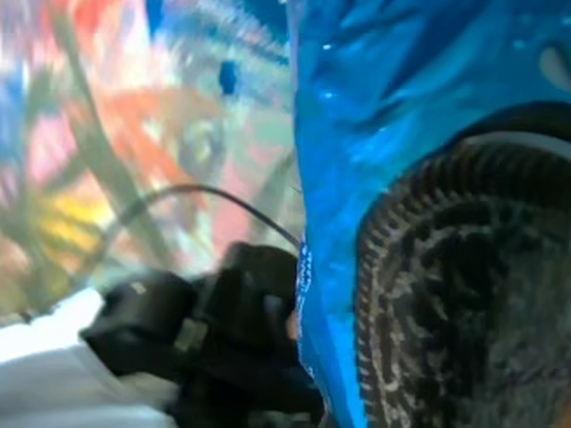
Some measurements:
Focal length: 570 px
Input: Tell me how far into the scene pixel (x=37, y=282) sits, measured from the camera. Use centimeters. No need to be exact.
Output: Roughly 148 centimeters
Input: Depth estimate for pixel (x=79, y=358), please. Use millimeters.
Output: Roughly 466 millimeters
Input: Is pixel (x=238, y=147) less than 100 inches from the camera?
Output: Yes
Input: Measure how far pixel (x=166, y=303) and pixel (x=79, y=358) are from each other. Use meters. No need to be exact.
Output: Roughly 0.08 meters
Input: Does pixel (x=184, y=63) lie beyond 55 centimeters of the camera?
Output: Yes
